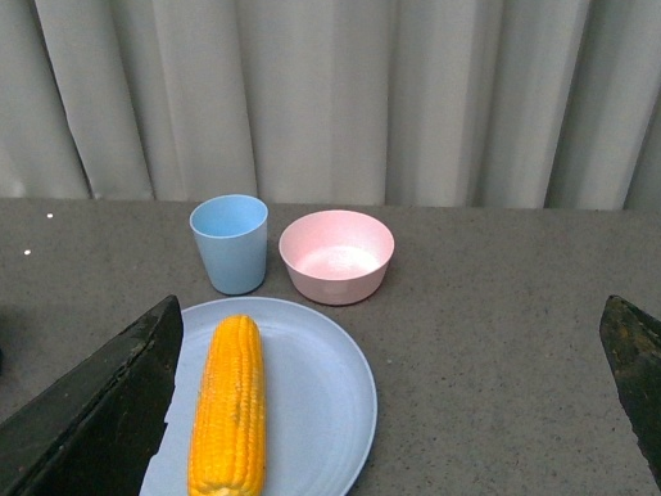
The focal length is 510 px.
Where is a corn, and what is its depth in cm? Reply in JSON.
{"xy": [226, 460], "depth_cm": 31.8}
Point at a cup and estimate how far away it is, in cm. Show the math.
Pixel: (229, 225)
Endpoints: (198, 244), (266, 244)
Size in pixels = 266 - 198 = 68 px
Actual size ≈ 6.6 cm
Depth = focal length · actual size / size in pixels = 510 · 6.6 / 68 = 49.5 cm
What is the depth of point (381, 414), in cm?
40.5
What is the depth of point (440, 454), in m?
0.375
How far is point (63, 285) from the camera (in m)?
0.543
